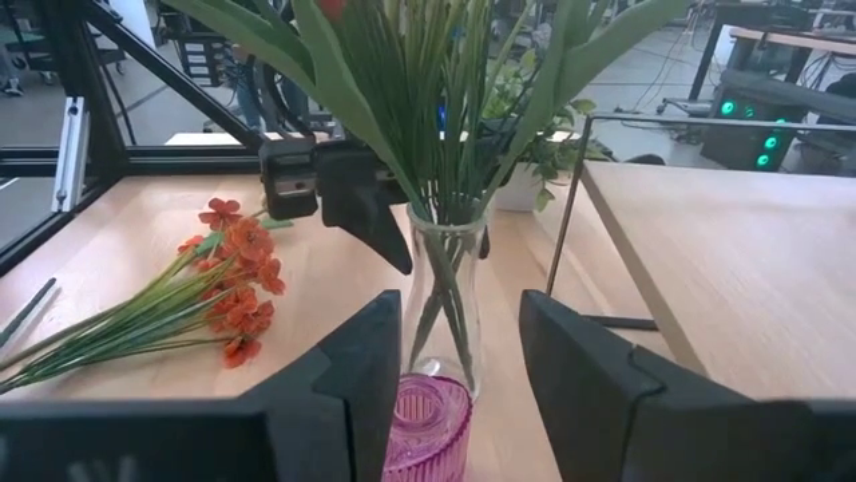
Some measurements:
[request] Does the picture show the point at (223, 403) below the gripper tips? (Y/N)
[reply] Y
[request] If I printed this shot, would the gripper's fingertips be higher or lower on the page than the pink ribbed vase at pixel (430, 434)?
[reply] higher
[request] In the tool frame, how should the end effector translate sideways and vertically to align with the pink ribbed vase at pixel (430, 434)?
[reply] left: 0.9 cm, down: 10.3 cm
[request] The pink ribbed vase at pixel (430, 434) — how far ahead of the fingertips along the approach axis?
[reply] approximately 6.3 cm
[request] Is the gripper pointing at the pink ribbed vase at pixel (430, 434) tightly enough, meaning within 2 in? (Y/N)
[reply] N
